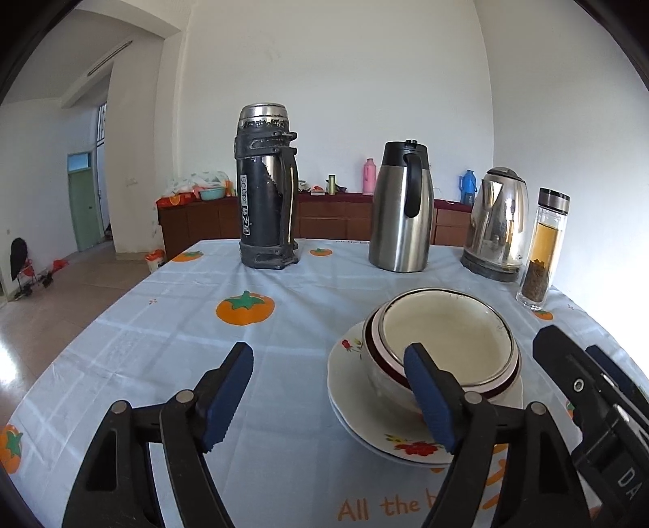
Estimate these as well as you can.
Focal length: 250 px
Q: What's the extra depth of point column 148, row 113 beyond point column 353, row 457?
[a] 869 millimetres [b] 1894 millimetres
A: b
Q: Quick check: how far is point column 377, row 365 from point column 355, row 414?
[a] 76 millimetres [b] 43 millimetres [c] 24 millimetres [d] 13 millimetres
A: b
Q: How far apart, point to point, are point column 353, row 457 and point column 495, row 318?
[a] 83 millimetres [b] 159 millimetres
A: b
Q: So how far is point column 148, row 113 from point column 179, row 206?
[a] 799 millimetres [b] 1620 millimetres
A: b
Q: For point column 377, row 365 and point column 180, row 100, which is farther from the camera?
[a] point column 180, row 100 [b] point column 377, row 365
A: a
Q: Depth to point column 495, row 318, please.
[a] 339 millimetres [b] 170 millimetres
A: b
